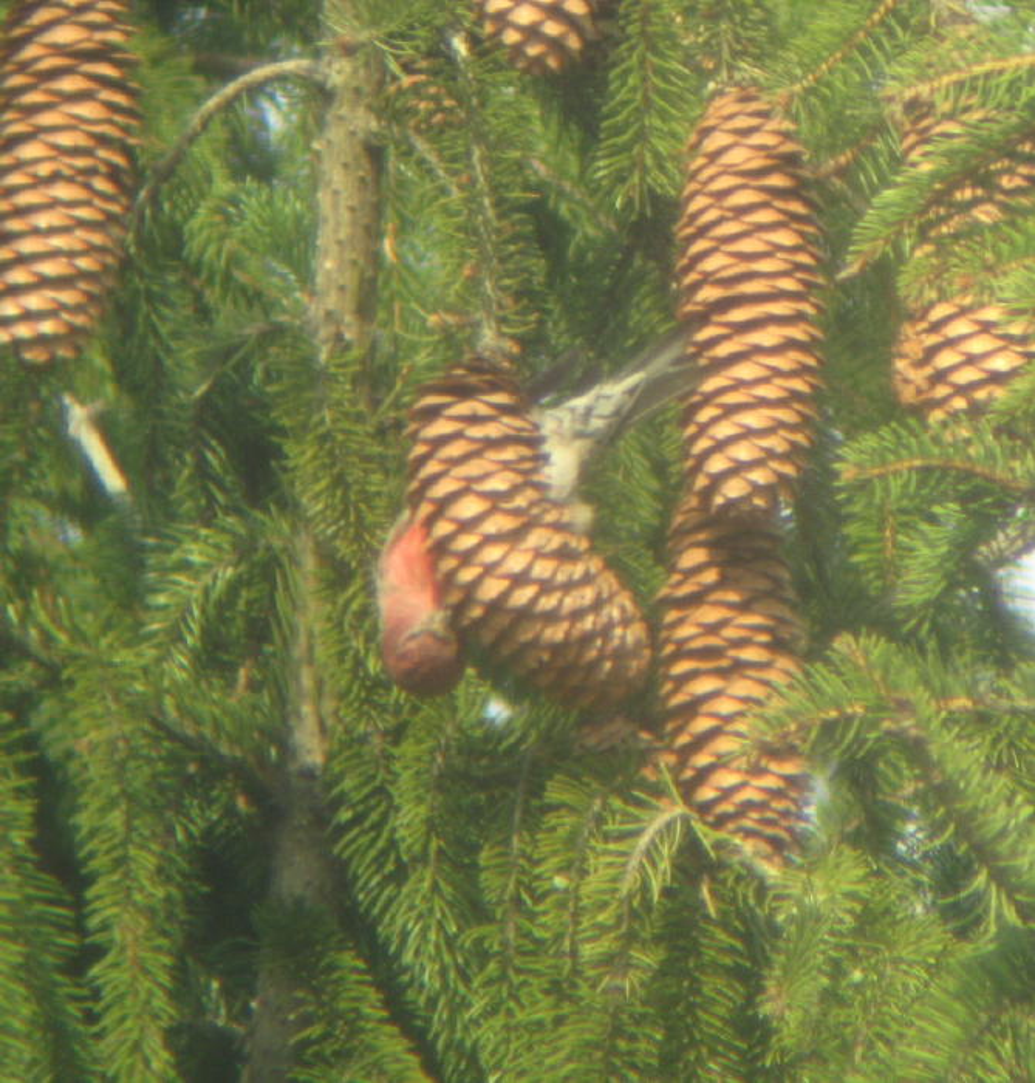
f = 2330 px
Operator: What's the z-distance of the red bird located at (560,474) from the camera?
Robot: Close to 74.5 cm.
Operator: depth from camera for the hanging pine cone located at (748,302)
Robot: Approximately 75.1 cm.
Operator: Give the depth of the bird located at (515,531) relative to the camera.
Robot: The bird located at (515,531) sits about 70.0 cm away.
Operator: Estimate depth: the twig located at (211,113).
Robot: About 82.5 cm.
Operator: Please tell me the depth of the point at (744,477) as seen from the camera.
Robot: The point at (744,477) sits about 73.6 cm away.
